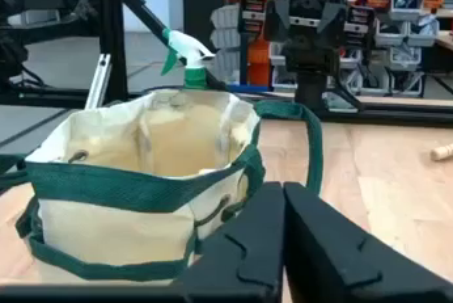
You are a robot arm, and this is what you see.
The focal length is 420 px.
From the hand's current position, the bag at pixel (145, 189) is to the left.
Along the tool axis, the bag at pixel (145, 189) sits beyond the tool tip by 0.10 m.
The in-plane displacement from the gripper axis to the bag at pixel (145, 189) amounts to 0.06 m left and 0.05 m down.
